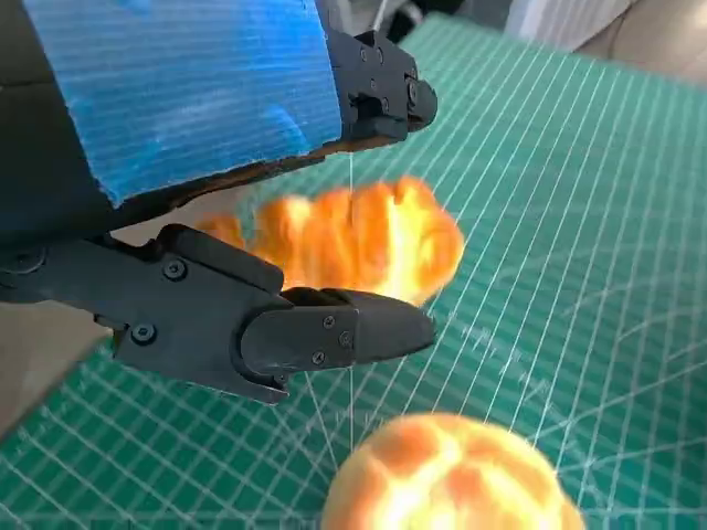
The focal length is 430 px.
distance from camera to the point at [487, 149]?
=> Approx. 10.3 inches.
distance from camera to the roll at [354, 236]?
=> Approx. 6.3 inches.
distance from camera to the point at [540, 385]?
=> Approx. 6.9 inches.
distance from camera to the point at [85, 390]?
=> Approx. 6.8 inches.
